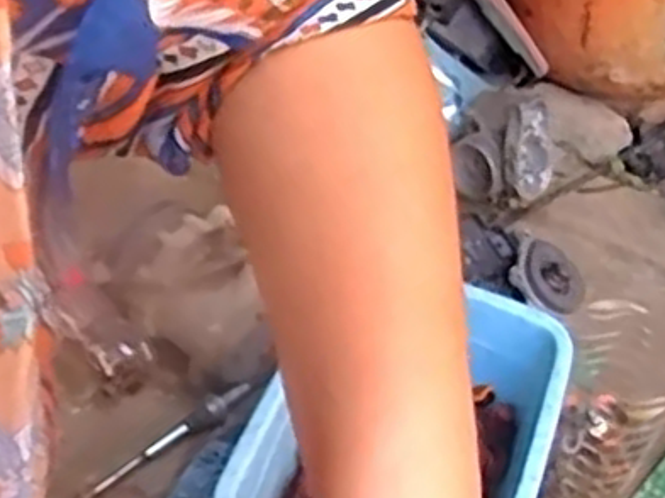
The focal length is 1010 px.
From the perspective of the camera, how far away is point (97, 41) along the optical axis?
0.280m

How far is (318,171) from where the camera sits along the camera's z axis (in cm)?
28.9

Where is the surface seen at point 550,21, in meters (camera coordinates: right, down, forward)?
(0.260, -0.274, 1.192)

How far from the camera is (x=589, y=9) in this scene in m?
1.118

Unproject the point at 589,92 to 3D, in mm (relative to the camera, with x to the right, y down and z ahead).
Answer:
(318, -196, 1232)

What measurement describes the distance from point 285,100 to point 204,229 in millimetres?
595

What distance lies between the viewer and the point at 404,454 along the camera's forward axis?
9.39 inches

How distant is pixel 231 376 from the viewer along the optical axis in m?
0.880

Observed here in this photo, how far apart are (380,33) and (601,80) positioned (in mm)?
930

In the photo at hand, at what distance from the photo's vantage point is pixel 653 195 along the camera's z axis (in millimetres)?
1150

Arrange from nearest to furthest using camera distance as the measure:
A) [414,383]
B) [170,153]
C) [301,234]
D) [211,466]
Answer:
[414,383] < [301,234] < [170,153] < [211,466]

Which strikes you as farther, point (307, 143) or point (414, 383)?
point (307, 143)

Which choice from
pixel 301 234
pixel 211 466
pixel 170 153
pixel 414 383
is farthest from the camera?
pixel 211 466

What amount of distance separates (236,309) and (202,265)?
0.047m

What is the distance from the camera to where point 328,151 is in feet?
0.953

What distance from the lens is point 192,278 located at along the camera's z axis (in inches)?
34.57

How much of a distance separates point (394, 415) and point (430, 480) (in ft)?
0.057

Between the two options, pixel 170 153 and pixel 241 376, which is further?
pixel 241 376

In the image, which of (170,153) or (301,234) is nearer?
(301,234)

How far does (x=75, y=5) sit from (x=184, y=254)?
61.3 cm

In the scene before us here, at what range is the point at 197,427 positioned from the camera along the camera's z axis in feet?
2.865

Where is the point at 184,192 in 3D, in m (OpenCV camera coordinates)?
(-0.149, -0.058, 1.070)

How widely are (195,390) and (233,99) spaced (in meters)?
0.592
